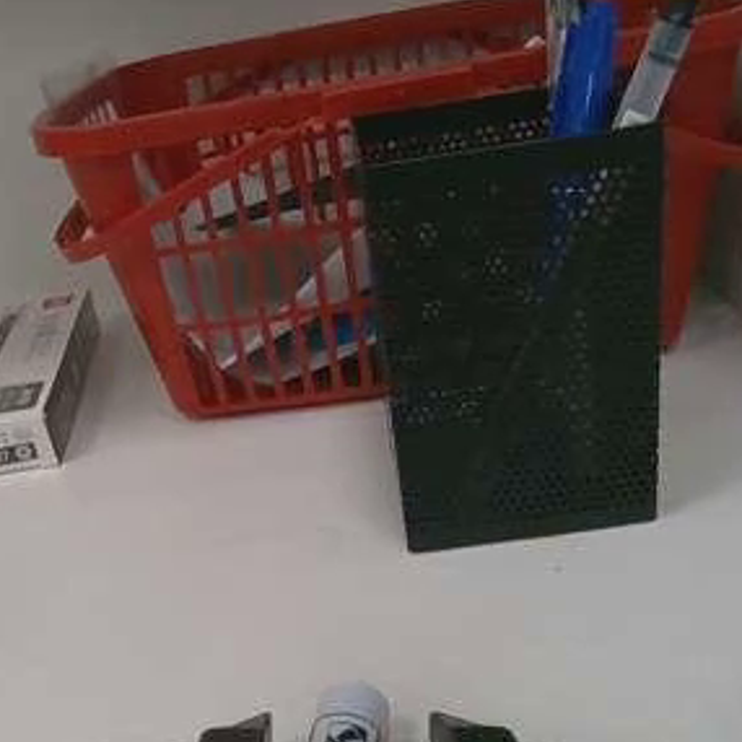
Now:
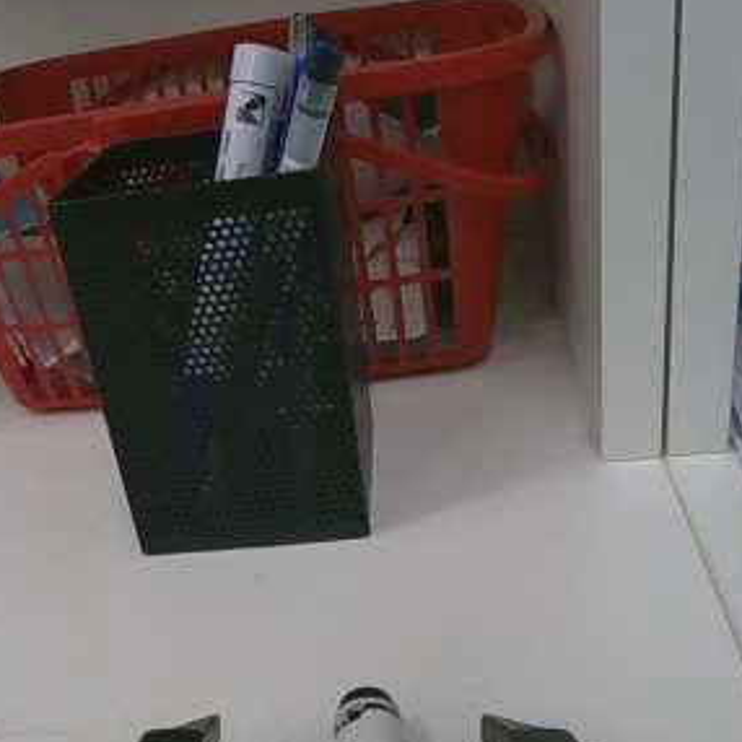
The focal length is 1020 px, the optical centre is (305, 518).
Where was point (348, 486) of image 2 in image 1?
[645, 466]
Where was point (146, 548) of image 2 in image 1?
[414, 546]
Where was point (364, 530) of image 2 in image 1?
[652, 513]
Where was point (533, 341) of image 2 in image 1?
[716, 324]
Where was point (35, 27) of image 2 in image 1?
[144, 25]
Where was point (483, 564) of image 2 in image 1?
out of view
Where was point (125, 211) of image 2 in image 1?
[448, 172]
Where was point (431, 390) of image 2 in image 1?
hidden
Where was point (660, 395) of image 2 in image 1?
out of view
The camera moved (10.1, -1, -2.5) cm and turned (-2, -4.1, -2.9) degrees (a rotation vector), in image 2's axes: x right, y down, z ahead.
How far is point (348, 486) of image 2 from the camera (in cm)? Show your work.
Same point in image 1: (645, 466)
Lens distortion: small
With the camera's turn undone = (645, 466) rotated by (2, 4.1, 2.9) degrees = (732, 448)
Disparity in x = 732 - 348 = 384 px
Pixels from centre = 732 - 305 = 427 px
Depth = (focal length × move right - pixels from centre × move ahead) / disparity = (1020 × 10.1 - 427 × (-2.5)) / 384 = (10302 - (-1067.5)) / 384 = 11369.5 / 384 = 29.6 cm
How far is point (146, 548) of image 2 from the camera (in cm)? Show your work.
Same point in image 1: (414, 546)
Lens distortion: small
With the camera's turn undone = (414, 546) rotated by (2, 4.1, 2.9) degrees = (488, 518)
Disparity in x = 488 - 146 = 342 px
Pixels from centre = 488 - 305 = 183 px
Depth = (focal length × move right - pixels from centre × move ahead) / disparity = (1020 × 10.1 - 183 × (-2.5)) / 342 = (10302 - (-457.5)) / 342 = 10759.5 / 342 = 31.5 cm
